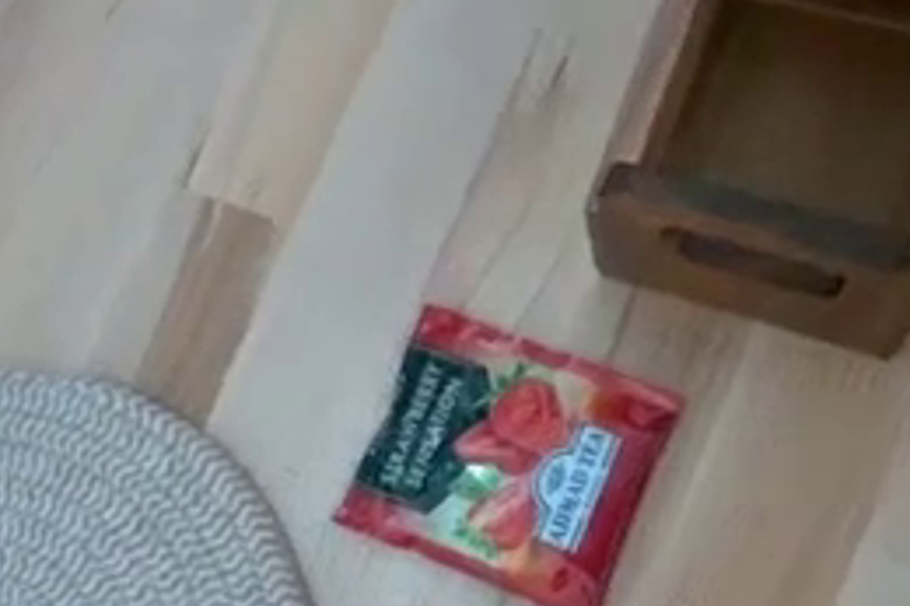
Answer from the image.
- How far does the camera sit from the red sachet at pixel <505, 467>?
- 0.301 metres
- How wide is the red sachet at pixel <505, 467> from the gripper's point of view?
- 0.071 metres
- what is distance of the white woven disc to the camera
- 0.327 metres
